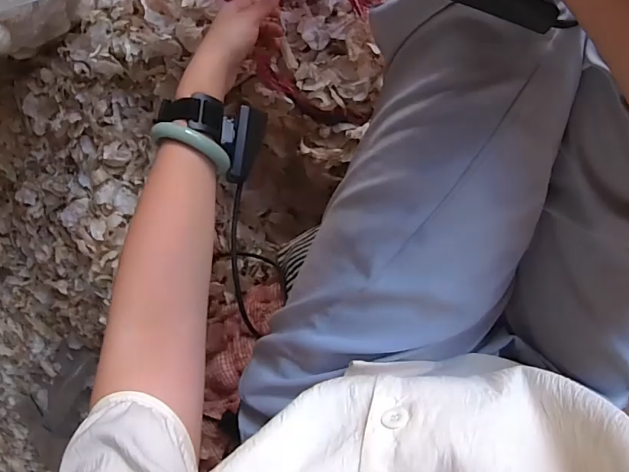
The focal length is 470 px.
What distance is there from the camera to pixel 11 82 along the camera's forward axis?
0.670 m

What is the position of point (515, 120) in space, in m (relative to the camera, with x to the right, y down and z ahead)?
(0.115, -0.060, 0.243)

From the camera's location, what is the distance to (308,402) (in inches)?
9.25

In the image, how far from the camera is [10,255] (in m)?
0.823

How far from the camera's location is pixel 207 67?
38.7cm

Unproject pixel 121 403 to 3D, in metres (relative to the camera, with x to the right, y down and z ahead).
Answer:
(-0.112, 0.107, 0.259)

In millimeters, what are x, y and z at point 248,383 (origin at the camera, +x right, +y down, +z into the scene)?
(-51, 124, 378)

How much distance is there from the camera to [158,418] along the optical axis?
0.259 metres

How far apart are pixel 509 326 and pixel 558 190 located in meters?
0.117

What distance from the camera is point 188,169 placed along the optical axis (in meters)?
0.368

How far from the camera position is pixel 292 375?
13.66 inches

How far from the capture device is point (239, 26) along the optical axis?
402 mm

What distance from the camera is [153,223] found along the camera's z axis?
348mm
